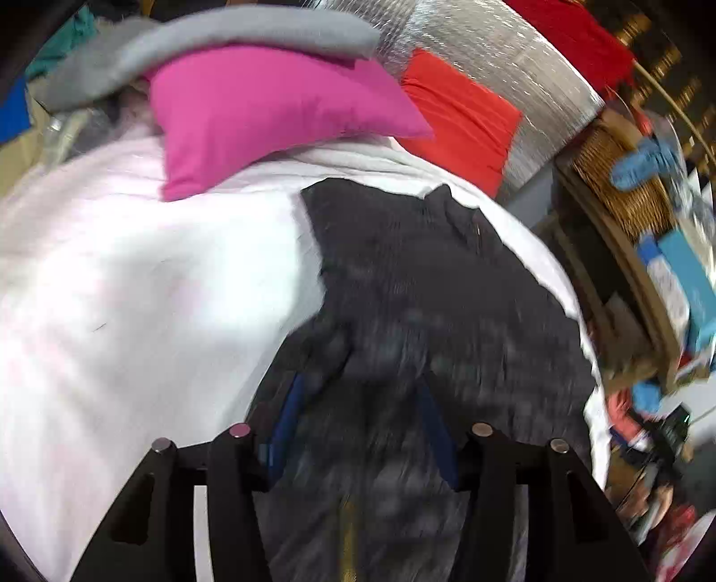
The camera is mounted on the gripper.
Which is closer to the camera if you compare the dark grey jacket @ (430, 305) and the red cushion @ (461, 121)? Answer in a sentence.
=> For the dark grey jacket @ (430, 305) versus the red cushion @ (461, 121), closer to the camera is the dark grey jacket.
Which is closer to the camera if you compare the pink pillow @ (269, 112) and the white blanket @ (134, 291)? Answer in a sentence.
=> For the pink pillow @ (269, 112) versus the white blanket @ (134, 291), closer to the camera is the white blanket.
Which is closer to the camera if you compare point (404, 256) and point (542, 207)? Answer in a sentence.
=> For point (404, 256) versus point (542, 207), closer to the camera is point (404, 256).
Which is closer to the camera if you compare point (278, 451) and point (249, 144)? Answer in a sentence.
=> For point (278, 451) versus point (249, 144), closer to the camera is point (278, 451).
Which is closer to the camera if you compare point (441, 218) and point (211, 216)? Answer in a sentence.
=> For point (441, 218) versus point (211, 216), closer to the camera is point (211, 216).
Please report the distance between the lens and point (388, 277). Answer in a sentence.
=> The distance between the lens and point (388, 277) is 231 millimetres.
